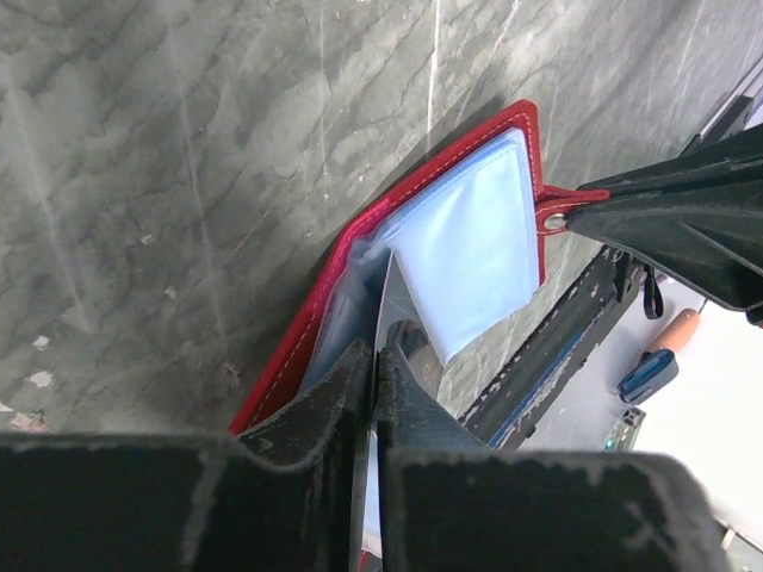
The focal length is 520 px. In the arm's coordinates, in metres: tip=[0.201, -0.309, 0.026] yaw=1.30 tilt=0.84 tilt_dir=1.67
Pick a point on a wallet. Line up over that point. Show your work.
Wallet: pixel (464, 219)
Where the gripper would land: (349, 330)
Error right in the picture: about 0.049 m
Error up in the picture: about 0.021 m
Picture right, in the arm's axes = (cos(yaw), sin(yaw)) = (cos(1.30), sin(1.30)) = (0.267, 0.964)
Picture up, in the arm's axes = (-sin(yaw), cos(yaw)) = (-0.964, 0.267)
Move = error right * picture right + error up * picture up = 0.049 * (0.267, 0.964) + 0.021 * (-0.964, 0.267) = (-0.007, 0.053) m
Target = tip + move = (0.201, -0.309) + (-0.007, 0.053) = (0.194, -0.256) m
Length of the move = sqrt((-0.007)^2 + 0.053^2) = 0.053 m
Lined up to begin with (within 0.02 m)? 0.053 >= 0.02, so no
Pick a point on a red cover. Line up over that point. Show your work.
Red cover: pixel (274, 390)
Where the gripper would land: (349, 330)
Error right in the picture: about -0.027 m
Error up in the picture: about -0.007 m
Picture right, in the arm's axes = (cos(yaw), sin(yaw)) = (cos(1.30), sin(1.30)) = (0.267, 0.964)
Picture up, in the arm's axes = (-sin(yaw), cos(yaw)) = (-0.964, 0.267)
Move = error right * picture right + error up * picture up = -0.027 * (0.267, 0.964) + (-0.007) * (-0.964, 0.267) = (0.000, -0.028) m
Target = tip + move = (0.201, -0.309) + (0.000, -0.028) = (0.201, -0.337) m
Length of the move = sqrt(0.000^2 + (-0.028)^2) = 0.028 m
Lined up to begin with (within 0.02 m)? 0.028 >= 0.02, so no
